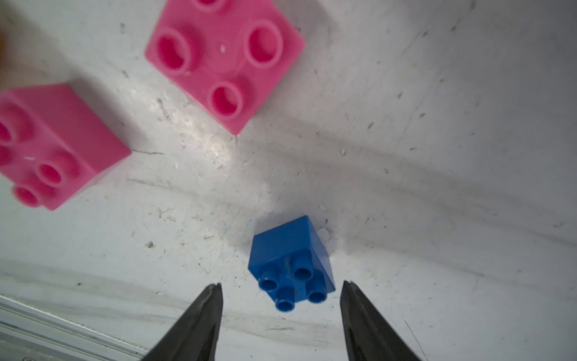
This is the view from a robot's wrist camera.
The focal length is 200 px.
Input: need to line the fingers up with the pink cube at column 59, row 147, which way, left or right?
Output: Left.
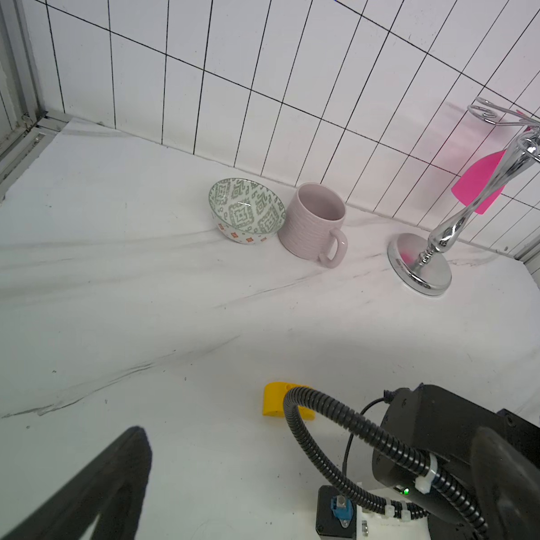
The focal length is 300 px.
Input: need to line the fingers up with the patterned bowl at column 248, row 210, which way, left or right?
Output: Left.
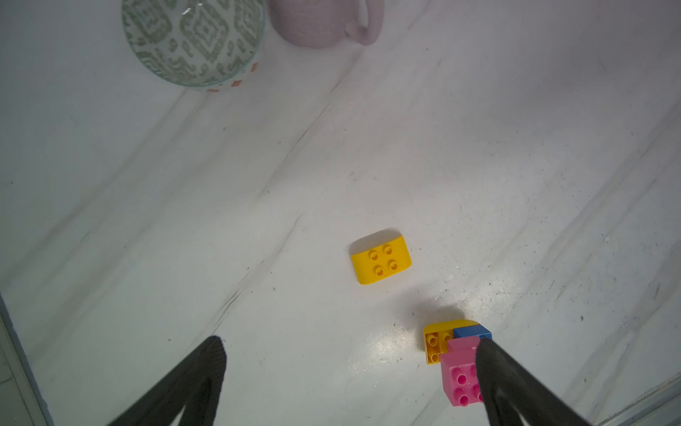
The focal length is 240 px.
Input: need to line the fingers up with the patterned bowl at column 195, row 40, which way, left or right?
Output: Left.
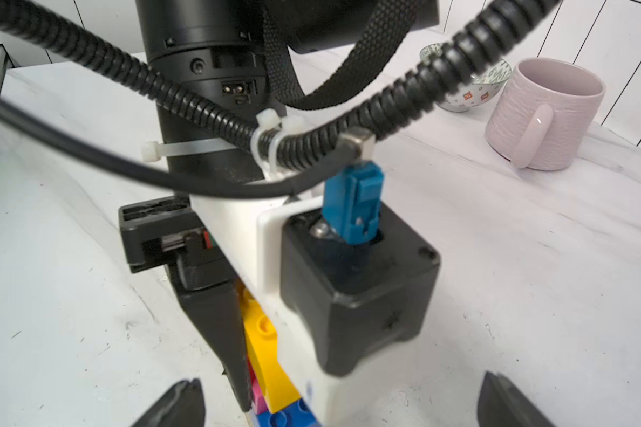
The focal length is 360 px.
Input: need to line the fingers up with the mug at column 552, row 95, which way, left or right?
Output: Right.
